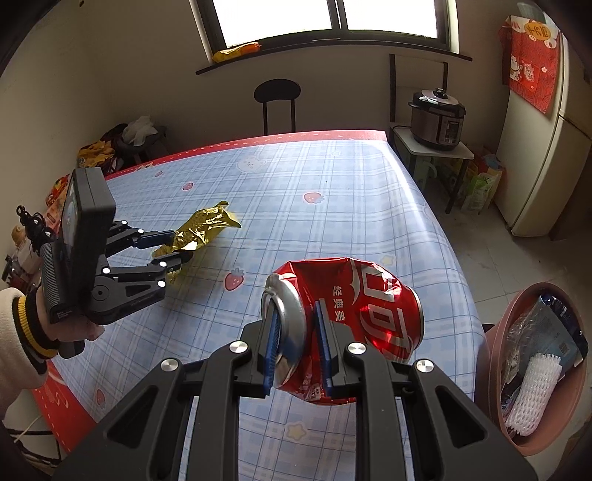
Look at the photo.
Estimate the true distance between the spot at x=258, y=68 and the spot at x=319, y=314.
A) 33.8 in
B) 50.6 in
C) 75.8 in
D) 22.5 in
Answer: B
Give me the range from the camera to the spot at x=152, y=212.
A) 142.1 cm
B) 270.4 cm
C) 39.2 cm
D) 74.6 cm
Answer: C
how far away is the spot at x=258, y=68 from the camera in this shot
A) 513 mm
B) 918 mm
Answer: B
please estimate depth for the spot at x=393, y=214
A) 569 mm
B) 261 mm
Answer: B
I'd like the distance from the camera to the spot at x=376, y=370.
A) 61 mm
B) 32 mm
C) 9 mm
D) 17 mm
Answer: A
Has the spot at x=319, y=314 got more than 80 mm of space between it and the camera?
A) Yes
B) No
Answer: A
